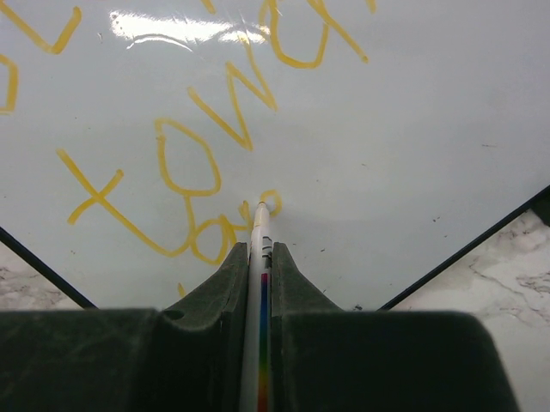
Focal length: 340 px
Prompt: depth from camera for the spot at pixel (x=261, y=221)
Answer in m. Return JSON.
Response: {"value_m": 0.170}

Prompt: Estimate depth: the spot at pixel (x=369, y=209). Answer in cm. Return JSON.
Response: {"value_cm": 20.3}

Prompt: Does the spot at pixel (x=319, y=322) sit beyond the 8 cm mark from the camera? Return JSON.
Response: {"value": false}

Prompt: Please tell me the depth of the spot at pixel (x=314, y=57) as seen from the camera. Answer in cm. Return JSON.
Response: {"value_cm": 17.1}

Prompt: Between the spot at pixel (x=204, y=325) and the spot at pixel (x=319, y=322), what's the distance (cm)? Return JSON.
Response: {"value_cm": 3.5}

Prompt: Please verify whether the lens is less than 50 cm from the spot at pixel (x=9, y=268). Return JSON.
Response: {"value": true}

